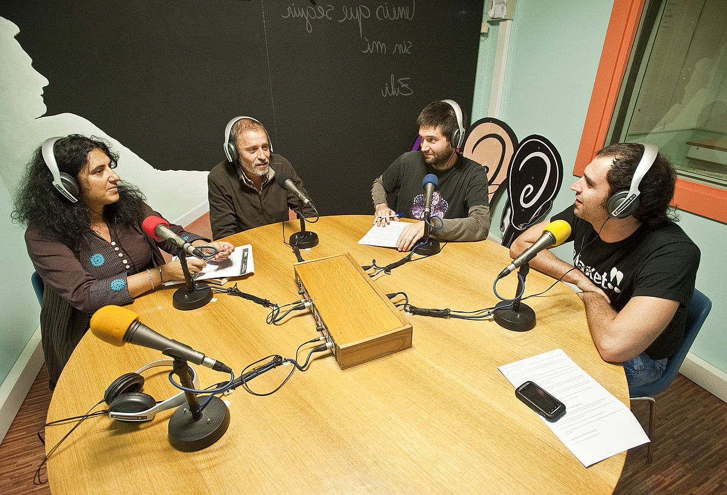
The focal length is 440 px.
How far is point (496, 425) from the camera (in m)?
0.80
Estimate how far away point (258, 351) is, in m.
0.98
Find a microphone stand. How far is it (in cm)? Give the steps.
Location: (195, 418)
Edge pixels: (183, 359), (202, 448)
Apparent size = sqrt((202 - 183)^2 + (448 - 359)^2) = 91 px
Actual size ≈ 16.2 cm
Depth = focal length * actual size / apparent size = 440 * 16.2 / 91 = 78.3 cm
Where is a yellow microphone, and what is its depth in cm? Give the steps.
Location: (144, 335)
Edge pixels: (91, 317), (231, 371)
Apparent size = sqrt((231 - 91)^2 + (371 - 317)^2) = 150 px
Actual size ≈ 23.4 cm
Depth = focal length * actual size / apparent size = 440 * 23.4 / 150 = 68.6 cm
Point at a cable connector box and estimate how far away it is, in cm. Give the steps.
Location: (352, 309)
Edge pixels: (308, 262), (391, 353)
Apparent size = sqrt((391 - 308)^2 + (353 - 262)^2) = 123 px
Actual size ≈ 28.0 cm
Depth = focal length * actual size / apparent size = 440 * 28.0 / 123 = 100.2 cm
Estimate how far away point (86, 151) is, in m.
1.21
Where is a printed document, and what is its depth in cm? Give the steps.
Location: (584, 407)
Edge pixels: (524, 359), (626, 449)
Apparent size = sqrt((626 - 524)^2 + (449 - 359)^2) = 136 px
Actual size ≈ 25.8 cm
Depth = focal length * actual size / apparent size = 440 * 25.8 / 136 = 83.5 cm
